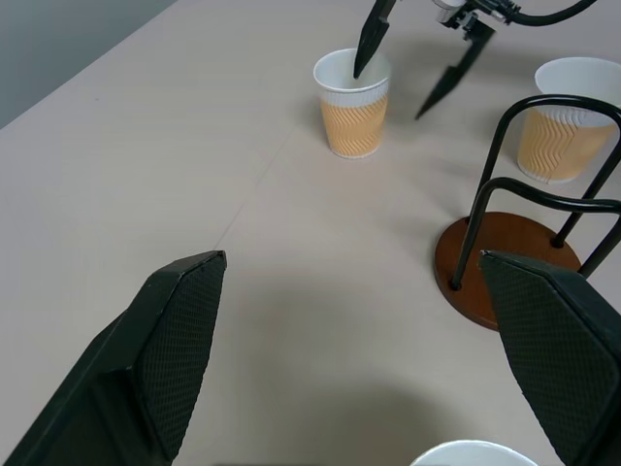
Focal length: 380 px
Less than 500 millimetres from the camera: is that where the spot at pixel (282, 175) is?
yes
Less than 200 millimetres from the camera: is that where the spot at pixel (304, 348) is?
no
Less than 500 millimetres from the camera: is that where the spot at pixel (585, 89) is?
yes
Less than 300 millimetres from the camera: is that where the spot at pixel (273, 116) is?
no
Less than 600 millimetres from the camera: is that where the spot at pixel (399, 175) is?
yes
